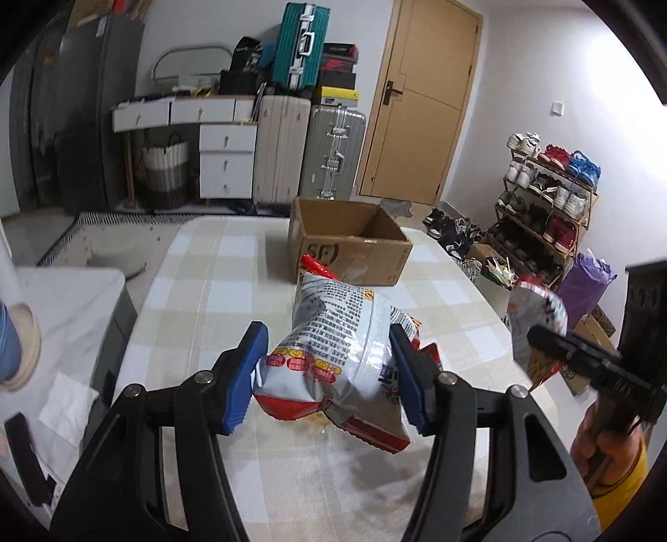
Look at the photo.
Input: Please estimate how far the spot at pixel (264,88) lies from the spot at pixel (162,377). (Unit: inches) Format: JSON
Output: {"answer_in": 74.3}
Input: From where this photo was taken, how far away is the spot at pixel (139,184) in inches? Format: JSON
Output: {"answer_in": 69.0}
Input: Which is the closer of the two, the spot at pixel (376,453) or the spot at pixel (155,74)? Format: JSON
Output: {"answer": "spot at pixel (376,453)"}
Input: The spot at pixel (131,335) is how far from the camera in inches? Format: JSON
Output: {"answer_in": 12.3}
Input: Find the real distance, not the image one, between the spot at pixel (131,335) and the spot at pixel (376,453). (Unit: inches) Format: JSON
Output: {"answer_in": 15.8}
Input: What's the distance from my viewpoint to the spot at pixel (494,327) in inches? Format: JSON
Output: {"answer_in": 19.5}
Input: Which of the spot at pixel (264,88) and the spot at pixel (162,377) is the camera farther from? Format: JSON
Output: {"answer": "spot at pixel (264,88)"}
Input: I'd like to know the distance between the spot at pixel (139,184) and the spot at pixel (155,74). (Unit: inches) Format: JSON
Output: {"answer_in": 42.0}
